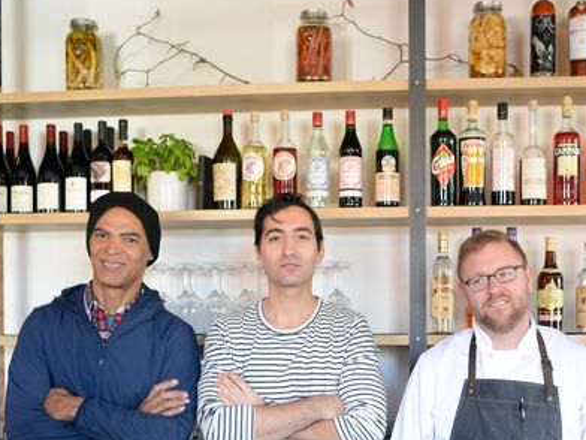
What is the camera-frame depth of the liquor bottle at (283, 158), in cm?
254.1
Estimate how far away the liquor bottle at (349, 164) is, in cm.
251.6
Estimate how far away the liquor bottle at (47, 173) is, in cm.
265.2
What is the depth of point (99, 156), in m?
2.592
